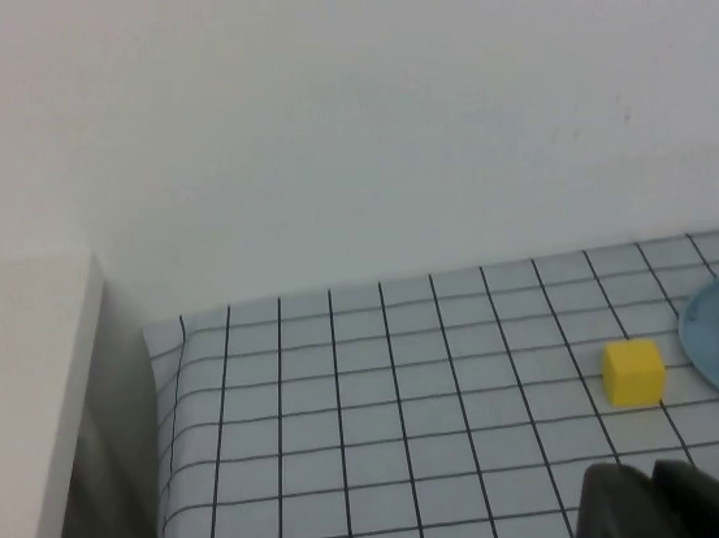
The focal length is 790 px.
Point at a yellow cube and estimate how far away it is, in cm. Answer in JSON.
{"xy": [635, 372], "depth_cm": 59.7}
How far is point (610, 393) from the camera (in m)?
0.621
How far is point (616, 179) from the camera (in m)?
0.726
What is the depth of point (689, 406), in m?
0.610
